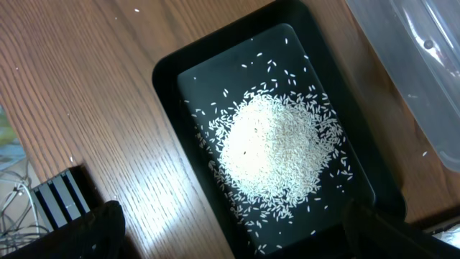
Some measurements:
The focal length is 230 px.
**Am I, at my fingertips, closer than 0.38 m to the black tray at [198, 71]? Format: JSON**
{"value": true}

